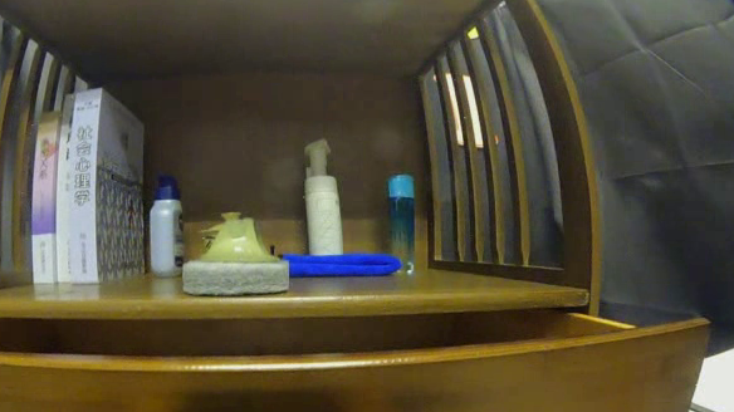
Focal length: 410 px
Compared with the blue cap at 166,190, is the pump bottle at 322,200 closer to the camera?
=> No
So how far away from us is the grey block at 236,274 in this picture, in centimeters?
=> 25
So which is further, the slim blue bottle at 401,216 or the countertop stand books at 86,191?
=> slim blue bottle
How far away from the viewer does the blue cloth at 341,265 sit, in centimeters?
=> 45
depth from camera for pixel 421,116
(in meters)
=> 0.68
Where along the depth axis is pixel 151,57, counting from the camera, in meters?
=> 0.53
